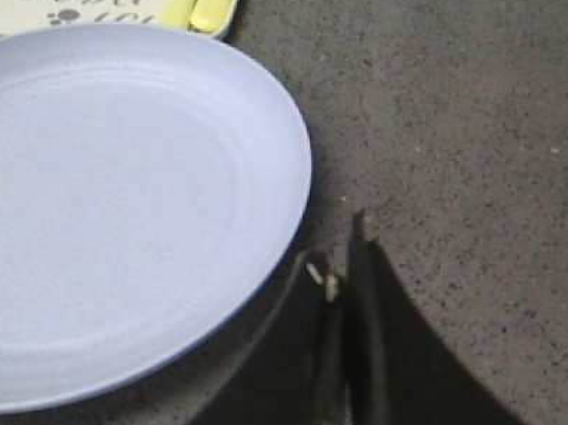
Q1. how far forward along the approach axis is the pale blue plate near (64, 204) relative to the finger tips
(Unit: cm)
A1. It's 20.7 centimeters.

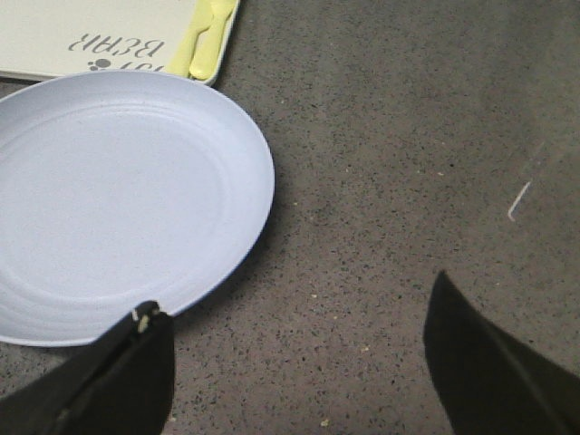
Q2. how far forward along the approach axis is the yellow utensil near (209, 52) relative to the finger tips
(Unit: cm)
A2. It's 34.3 centimeters.

